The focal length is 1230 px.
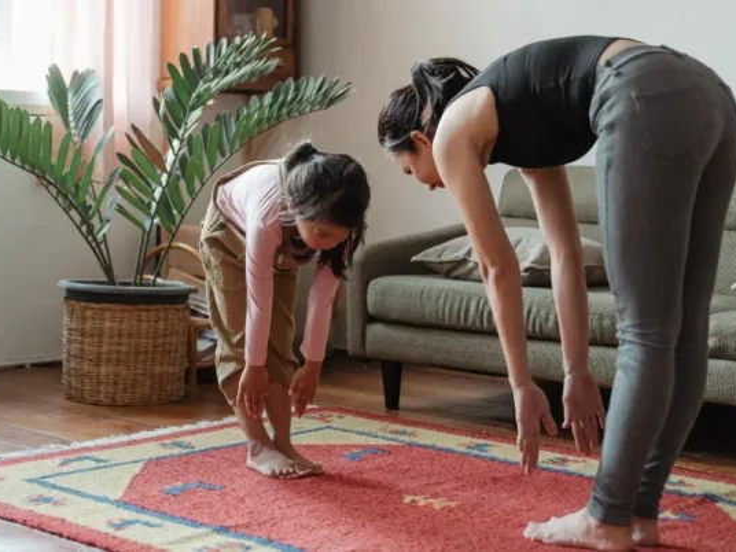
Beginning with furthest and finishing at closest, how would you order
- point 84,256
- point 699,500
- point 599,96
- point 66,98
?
1. point 84,256
2. point 66,98
3. point 699,500
4. point 599,96

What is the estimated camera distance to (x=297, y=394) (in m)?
2.50

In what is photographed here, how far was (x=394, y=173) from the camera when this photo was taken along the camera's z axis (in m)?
4.74

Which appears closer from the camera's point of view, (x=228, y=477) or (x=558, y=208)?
(x=558, y=208)

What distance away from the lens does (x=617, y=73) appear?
1790mm

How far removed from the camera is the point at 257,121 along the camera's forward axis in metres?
3.74

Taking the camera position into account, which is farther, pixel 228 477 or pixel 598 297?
pixel 598 297

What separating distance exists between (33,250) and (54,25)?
787 mm

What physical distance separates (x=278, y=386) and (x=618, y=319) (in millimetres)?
980

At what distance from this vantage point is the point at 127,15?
436cm

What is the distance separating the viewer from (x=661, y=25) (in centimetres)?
401

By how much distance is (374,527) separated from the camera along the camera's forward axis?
2.20 metres

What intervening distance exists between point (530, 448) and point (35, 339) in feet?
9.51

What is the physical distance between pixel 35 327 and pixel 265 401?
1979 mm

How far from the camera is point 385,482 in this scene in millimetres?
2584

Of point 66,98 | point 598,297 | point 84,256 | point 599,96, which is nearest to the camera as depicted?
point 599,96

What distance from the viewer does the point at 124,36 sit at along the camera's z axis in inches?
172

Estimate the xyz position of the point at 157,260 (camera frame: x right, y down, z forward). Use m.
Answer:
(-0.78, -0.06, 4.57)

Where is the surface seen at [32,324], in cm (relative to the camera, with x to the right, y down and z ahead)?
(-119, 17, 435)

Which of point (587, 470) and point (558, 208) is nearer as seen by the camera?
point (558, 208)

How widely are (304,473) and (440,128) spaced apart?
3.27 feet

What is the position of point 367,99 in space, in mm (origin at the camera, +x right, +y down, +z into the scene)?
(-3, -678, 4744)

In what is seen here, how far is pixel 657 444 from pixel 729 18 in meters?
2.26
